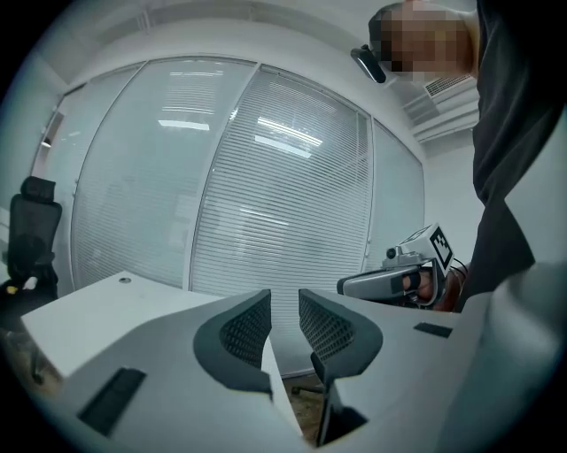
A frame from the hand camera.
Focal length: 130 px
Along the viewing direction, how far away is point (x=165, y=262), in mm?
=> Its depth is about 531 mm.
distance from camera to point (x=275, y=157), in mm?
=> It's 696 mm away.
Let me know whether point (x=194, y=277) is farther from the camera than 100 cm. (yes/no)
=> No.
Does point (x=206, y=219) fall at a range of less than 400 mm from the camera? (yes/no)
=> No.
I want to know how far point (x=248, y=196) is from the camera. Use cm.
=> Maybe 66.0 cm.
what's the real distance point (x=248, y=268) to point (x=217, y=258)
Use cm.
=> I get 16.5 cm.
